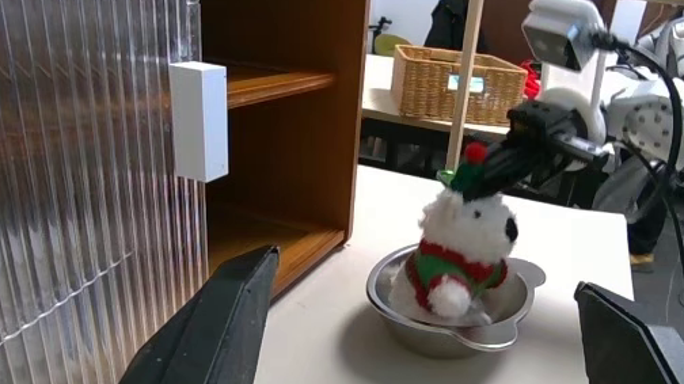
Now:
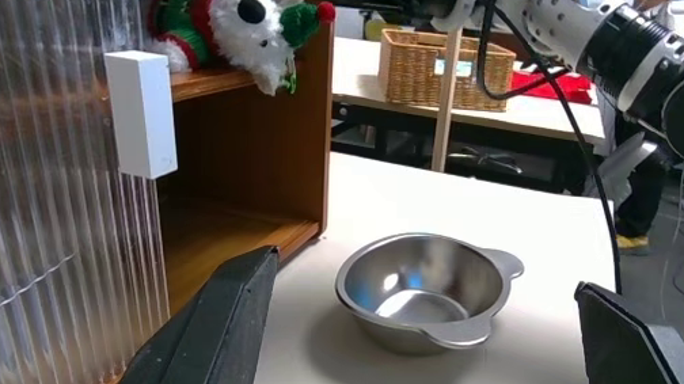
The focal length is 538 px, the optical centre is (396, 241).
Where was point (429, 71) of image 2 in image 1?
[443, 86]
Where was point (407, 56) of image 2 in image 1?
[421, 71]
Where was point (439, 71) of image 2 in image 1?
[452, 86]
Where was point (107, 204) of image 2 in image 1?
[163, 206]
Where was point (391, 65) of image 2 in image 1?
[405, 80]
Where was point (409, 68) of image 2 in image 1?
[423, 83]
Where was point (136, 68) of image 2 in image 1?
[199, 78]
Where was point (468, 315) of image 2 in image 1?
[493, 321]
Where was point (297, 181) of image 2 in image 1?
[324, 189]
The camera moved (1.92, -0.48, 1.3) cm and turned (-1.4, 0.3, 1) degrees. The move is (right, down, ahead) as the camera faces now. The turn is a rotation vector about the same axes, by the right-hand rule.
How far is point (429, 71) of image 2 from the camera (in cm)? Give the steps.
In image 1: (443, 86)
Lens distortion: small
Corrected for the turn = (443, 86) rotated by (1.4, -0.3, -1) degrees = (438, 71)
Shift in x = 438 − 429 = 9 px, too small to triangulate
Estimated depth ≈ 117.9 cm
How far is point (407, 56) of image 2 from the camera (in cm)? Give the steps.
In image 1: (421, 71)
Lens distortion: small
Corrected for the turn = (421, 71) rotated by (1.4, -0.3, -1) degrees = (415, 56)
Shift in x = 415 − 407 = 8 px, too small to triangulate
Estimated depth ≈ 116.9 cm
